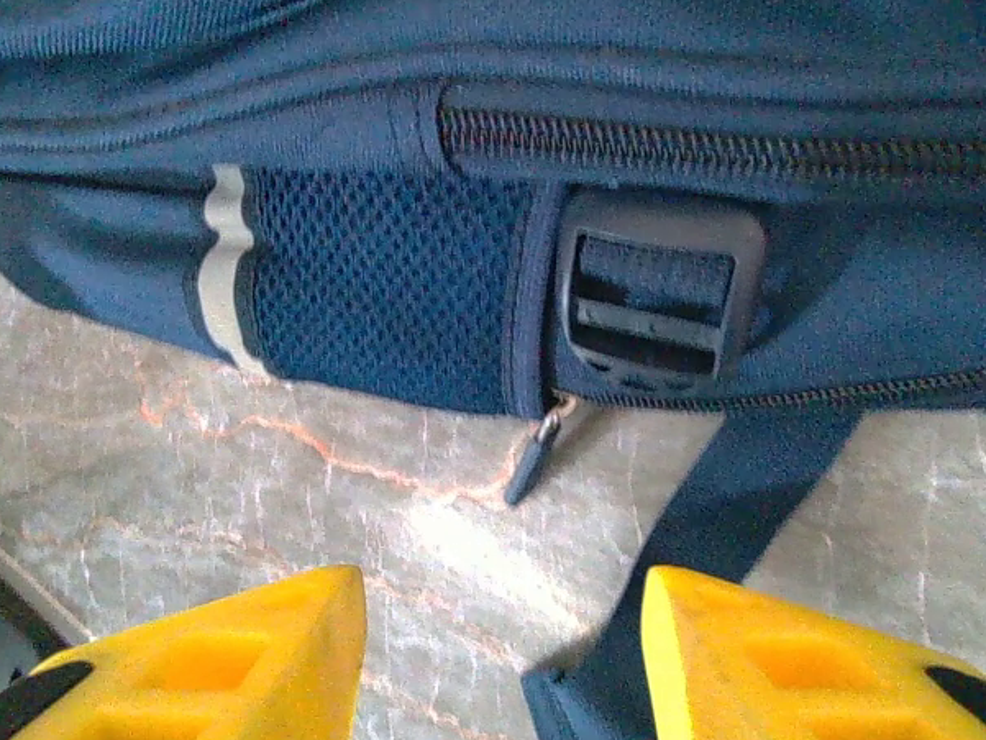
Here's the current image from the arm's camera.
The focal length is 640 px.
Which thirds line could the strap at (744, 511) reach without crossing the centre of the frame: left or right?
Right
Compared with the strap at (744, 511), does the grey buckle at (661, 296) have more room between it and the photo's top edge?
No
Would the centre of the photo get closer to the strap at (744, 511) if the strap at (744, 511) were nudged slightly rightward?
No
